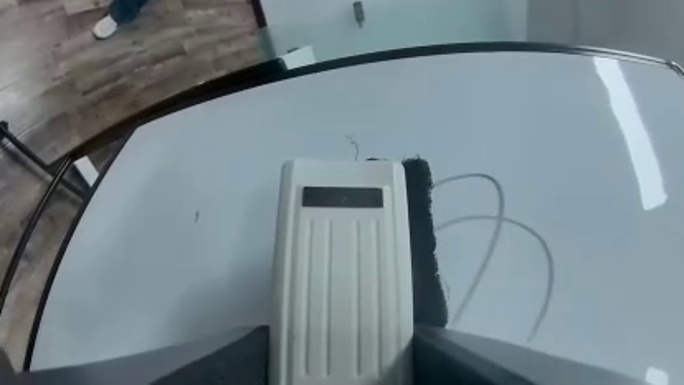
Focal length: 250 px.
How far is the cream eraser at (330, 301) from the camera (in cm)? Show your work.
Real size ≈ 5.2 cm
Opposite edges: (271, 301), (412, 301)
Size in pixels = 412 - 271 = 141 px
Depth = focal length × real size / size in pixels = 250 × 5.2 / 141 = 9.2 cm
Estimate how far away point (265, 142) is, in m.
0.233
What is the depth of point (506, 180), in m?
0.150
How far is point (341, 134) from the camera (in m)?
0.211
